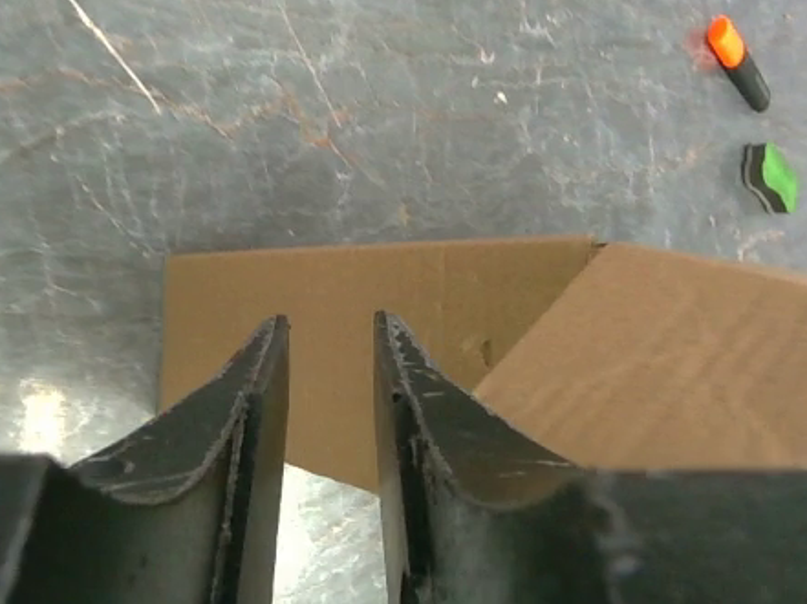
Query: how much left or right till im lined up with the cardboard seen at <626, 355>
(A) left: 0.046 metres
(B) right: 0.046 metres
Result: (B) right: 0.046 metres
